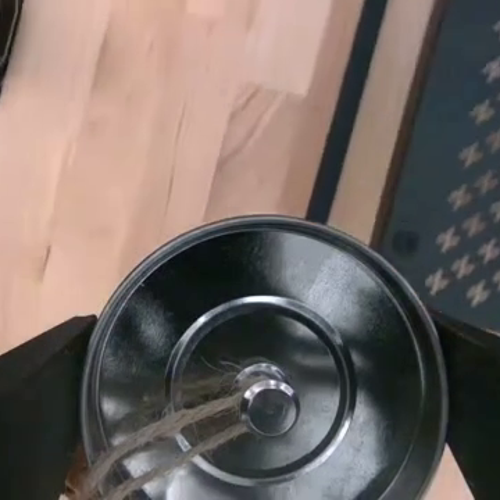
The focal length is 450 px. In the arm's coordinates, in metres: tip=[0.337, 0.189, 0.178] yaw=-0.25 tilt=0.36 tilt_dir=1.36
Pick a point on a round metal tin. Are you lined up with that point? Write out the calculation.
Round metal tin: pixel (260, 353)
Where the gripper would land: (257, 330)
Offset right in the picture ≈ 0.000 m
Offset up in the picture ≈ -0.003 m
Picture right, in the arm's axes = (cos(yaw), sin(yaw)) = (cos(-0.25), sin(-0.25)) = (0.969, -0.247)
Picture up, in the arm's axes = (-sin(yaw), cos(yaw)) = (0.247, 0.969)
Move = offset right × picture right + offset up × picture up = 0.000 × (0.969, -0.247) + (-0.003) × (0.247, 0.969) = (-0.001, -0.003) m
Target = tip + move = (0.337, 0.189) + (-0.001, -0.003) = (0.336, 0.186) m
Distance to move = √((-0.001)² + (-0.003)²) = 0.003 m
Lined up (within 0.02 m)? 0.003 < 0.02, so yes
